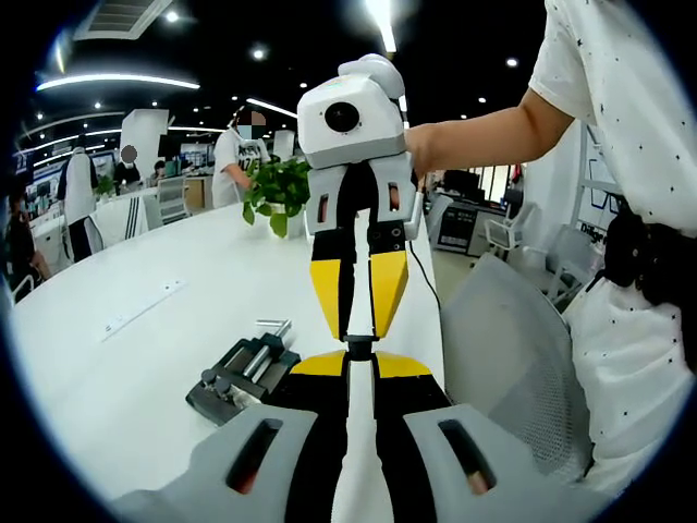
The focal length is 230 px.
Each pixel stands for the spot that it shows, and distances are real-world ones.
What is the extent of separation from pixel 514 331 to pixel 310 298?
395 mm

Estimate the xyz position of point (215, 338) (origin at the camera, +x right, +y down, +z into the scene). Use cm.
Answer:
(-24.3, 14.5, 32.3)

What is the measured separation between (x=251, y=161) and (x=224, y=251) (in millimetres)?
1122

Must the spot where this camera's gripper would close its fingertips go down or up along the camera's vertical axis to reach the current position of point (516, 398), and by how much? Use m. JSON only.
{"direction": "down", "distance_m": 0.113}

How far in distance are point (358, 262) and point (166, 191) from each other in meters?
3.192

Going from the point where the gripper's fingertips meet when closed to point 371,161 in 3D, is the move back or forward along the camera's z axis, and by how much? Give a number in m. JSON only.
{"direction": "forward", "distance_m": 0.048}

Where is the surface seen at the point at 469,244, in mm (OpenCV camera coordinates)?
(1615, -132, 2996)

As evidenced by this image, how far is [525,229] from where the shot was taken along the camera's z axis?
2.152 meters

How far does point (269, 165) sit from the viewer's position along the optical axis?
72.5 cm

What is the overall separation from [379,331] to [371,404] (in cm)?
20.8

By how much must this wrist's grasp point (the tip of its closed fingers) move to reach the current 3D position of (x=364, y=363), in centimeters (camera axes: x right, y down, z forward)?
(0.9, 11.2, 21.4)

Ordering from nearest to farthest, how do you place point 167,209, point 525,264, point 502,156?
1. point 502,156
2. point 525,264
3. point 167,209

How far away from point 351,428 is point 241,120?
1921 mm

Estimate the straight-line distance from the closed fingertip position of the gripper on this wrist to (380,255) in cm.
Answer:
6.1

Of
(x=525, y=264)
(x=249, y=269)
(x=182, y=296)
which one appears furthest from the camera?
(x=525, y=264)

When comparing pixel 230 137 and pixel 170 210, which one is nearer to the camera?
pixel 230 137

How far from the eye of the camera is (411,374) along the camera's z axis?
82 millimetres

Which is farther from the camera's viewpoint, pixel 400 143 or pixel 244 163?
pixel 244 163

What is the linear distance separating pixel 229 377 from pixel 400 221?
25.6 cm

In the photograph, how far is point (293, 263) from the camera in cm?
64.0

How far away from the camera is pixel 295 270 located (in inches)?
23.53

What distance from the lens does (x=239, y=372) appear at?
0.762 ft

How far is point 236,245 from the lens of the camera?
71.9cm

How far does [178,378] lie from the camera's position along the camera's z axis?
0.222m

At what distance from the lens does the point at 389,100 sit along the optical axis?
0.434 ft

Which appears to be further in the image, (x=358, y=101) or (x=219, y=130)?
(x=219, y=130)

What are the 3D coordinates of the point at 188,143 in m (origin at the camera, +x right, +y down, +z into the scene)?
(-4.491, -2.964, 4.426)
